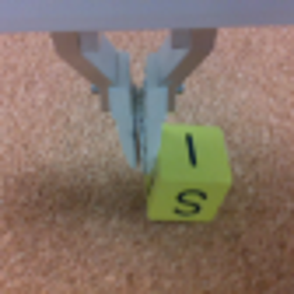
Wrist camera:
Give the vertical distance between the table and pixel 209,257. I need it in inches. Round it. 0 inches
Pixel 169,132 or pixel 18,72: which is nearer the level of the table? Pixel 18,72
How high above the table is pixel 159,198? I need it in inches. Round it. 1 inch
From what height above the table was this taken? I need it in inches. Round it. 7 inches
